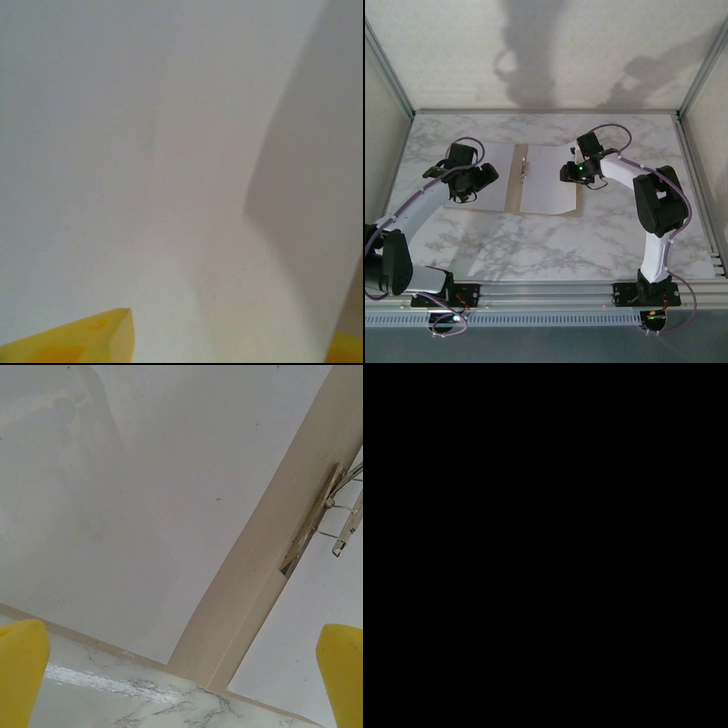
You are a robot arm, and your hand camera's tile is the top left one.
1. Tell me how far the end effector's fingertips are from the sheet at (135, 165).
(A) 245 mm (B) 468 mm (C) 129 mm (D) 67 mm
(D)
